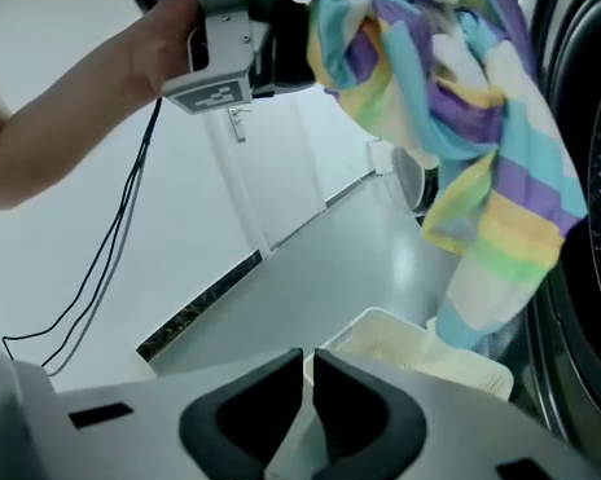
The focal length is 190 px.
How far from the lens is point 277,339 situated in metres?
0.69

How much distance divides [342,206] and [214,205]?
144.8 centimetres

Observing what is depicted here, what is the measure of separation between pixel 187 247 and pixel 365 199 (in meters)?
1.86

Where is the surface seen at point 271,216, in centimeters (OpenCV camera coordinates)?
(-22.8, -18.3, 151.8)

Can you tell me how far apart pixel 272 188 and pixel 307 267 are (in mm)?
757

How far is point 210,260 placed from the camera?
106.6 cm

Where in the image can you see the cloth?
(468, 123)

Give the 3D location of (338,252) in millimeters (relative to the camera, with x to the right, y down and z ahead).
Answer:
(235, 79, 1183)

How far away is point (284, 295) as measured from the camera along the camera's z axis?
93.8 centimetres

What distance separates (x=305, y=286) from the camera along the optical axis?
0.96 metres

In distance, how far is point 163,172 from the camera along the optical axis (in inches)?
34.08

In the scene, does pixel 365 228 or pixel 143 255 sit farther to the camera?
pixel 365 228

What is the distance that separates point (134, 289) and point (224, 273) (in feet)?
1.68

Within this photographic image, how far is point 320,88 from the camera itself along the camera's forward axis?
2.40 meters

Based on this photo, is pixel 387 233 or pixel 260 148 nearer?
pixel 387 233

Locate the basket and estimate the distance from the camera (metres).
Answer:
[416, 349], 0.376 metres

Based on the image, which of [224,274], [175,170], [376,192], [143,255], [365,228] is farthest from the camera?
[376,192]

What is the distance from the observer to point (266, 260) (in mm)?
1386

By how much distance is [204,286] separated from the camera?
3.334ft
